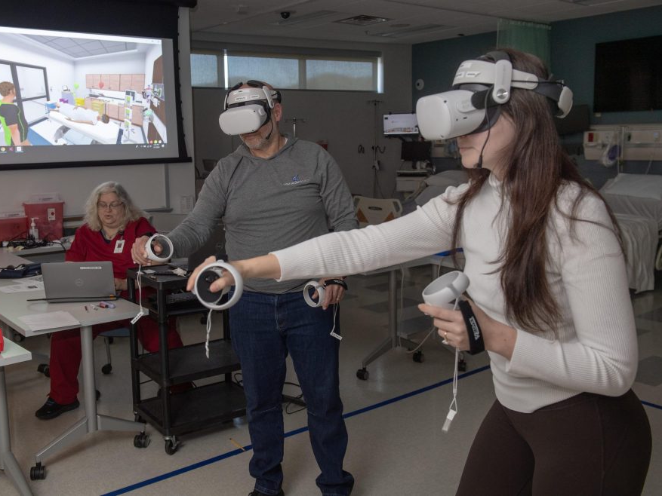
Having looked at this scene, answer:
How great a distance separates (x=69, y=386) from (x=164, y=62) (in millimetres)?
3048

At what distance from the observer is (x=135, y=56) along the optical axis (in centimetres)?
542

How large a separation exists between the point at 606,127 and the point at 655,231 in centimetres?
204

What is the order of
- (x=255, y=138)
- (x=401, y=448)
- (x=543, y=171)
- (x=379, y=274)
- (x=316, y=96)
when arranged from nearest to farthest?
(x=543, y=171) → (x=255, y=138) → (x=401, y=448) → (x=379, y=274) → (x=316, y=96)

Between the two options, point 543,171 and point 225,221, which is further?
point 225,221

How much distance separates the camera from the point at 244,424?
346 cm

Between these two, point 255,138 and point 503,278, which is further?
point 255,138

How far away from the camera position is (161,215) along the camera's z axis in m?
5.02

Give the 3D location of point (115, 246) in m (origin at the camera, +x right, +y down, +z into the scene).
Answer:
(-1.28, -0.01, 3.88)

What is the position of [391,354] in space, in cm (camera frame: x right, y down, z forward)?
(42, 74, 459)

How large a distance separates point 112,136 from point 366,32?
4.98m

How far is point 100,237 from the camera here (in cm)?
388

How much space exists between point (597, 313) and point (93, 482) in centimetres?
244

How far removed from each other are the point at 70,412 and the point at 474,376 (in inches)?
94.7

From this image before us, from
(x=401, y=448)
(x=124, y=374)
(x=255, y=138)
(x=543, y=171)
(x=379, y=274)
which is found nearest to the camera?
(x=543, y=171)

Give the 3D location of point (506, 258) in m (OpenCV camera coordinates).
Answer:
(0.35, 0.02, 1.31)

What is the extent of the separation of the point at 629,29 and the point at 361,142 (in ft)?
13.4

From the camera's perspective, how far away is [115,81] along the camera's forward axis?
17.7 ft

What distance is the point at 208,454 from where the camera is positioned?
3.13 metres

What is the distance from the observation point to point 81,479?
289cm

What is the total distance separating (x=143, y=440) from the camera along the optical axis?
319cm

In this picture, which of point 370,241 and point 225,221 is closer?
point 370,241

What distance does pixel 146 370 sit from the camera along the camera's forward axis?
322cm
